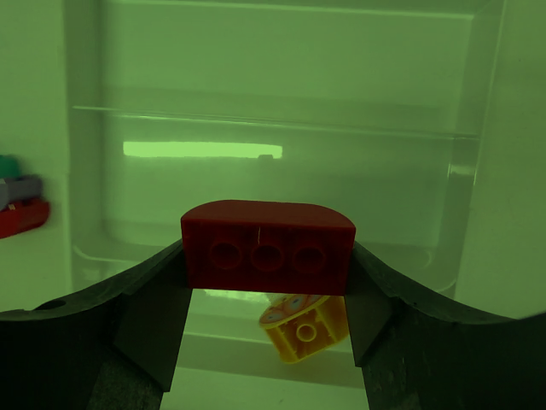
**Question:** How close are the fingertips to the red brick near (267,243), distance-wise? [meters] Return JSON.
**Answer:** {"estimate_m": 0.029}

